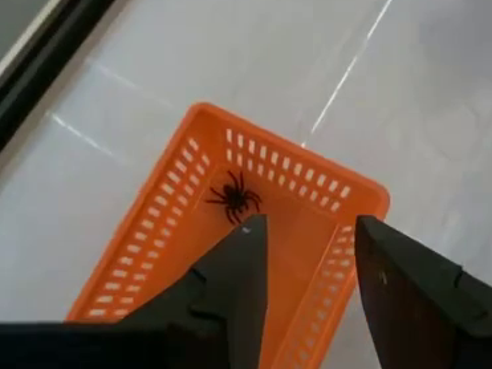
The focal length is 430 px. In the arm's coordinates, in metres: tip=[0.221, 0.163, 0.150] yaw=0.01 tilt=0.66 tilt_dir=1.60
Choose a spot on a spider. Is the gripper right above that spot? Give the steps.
Spider: pixel (232, 197)
Spot straight below the gripper: (297, 269)
Error right in the picture ≈ -0.039 m
Error up in the picture ≈ 0.043 m
Picture right, in the arm's axes = (cos(yaw), sin(yaw)) = (cos(0.01), sin(0.01)) = (1.000, 0.010)
Picture up, in the arm's axes = (-sin(yaw), cos(yaw)) = (-0.010, 1.000)
Move = error right · picture right + error up · picture up = -0.039 · (1.000, 0.010) + 0.043 · (-0.010, 1.000) = (-0.039, 0.043) m
New position = tip + move = (0.221, 0.163) + (-0.039, 0.043) = (0.182, 0.206) m
Length of the move = √((-0.039)² + 0.043²) = 0.058 m
Lined up (within 0.02 m)? 0.058 ≥ 0.02, so no
